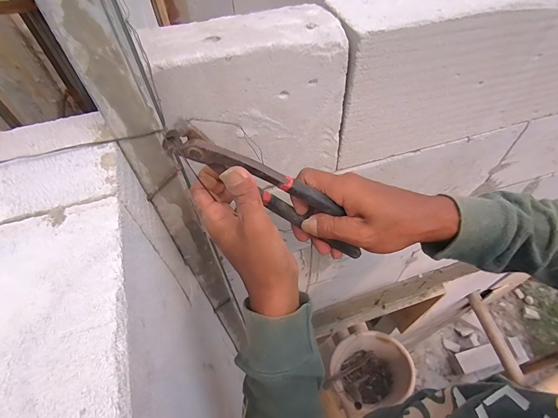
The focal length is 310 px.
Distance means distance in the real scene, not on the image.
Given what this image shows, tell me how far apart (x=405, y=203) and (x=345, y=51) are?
0.174 m

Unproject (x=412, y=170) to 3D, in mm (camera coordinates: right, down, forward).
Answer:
(225, -64, 520)

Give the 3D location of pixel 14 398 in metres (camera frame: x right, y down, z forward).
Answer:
(-0.116, 0.083, 0.136)

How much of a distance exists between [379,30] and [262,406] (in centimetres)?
36.9

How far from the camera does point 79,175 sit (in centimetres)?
21.2

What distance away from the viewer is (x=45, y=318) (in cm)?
15.6

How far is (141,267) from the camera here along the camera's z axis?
0.210 metres

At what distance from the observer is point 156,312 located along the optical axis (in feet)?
0.707

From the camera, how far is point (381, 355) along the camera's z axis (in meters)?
1.226

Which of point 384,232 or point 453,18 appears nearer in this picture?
point 384,232

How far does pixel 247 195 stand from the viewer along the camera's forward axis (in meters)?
0.235

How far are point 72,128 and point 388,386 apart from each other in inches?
52.01

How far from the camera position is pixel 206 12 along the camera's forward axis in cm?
146.0

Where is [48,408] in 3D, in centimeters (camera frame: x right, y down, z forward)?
(-10.0, 8.6, 13.3)

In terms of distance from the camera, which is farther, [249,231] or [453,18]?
[453,18]

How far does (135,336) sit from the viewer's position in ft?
0.549

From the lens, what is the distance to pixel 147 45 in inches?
12.17

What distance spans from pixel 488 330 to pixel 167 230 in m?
1.601

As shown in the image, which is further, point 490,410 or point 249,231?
point 490,410

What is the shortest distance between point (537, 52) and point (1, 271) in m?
0.596

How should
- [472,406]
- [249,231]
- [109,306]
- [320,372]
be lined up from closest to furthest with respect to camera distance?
[109,306] → [249,231] → [320,372] → [472,406]

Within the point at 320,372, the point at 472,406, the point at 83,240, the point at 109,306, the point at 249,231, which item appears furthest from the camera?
the point at 472,406

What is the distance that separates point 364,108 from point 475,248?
211 mm
